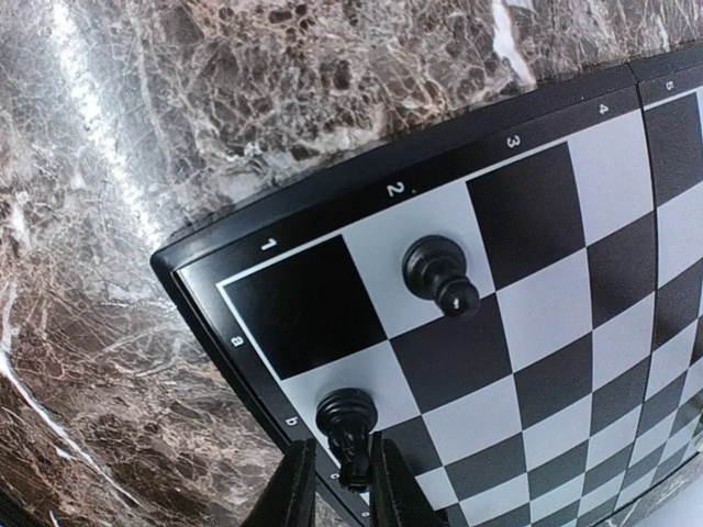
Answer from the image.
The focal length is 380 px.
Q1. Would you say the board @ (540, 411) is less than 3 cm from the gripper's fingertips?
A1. no

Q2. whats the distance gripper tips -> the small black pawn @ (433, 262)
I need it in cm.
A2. I estimate 5.7 cm.

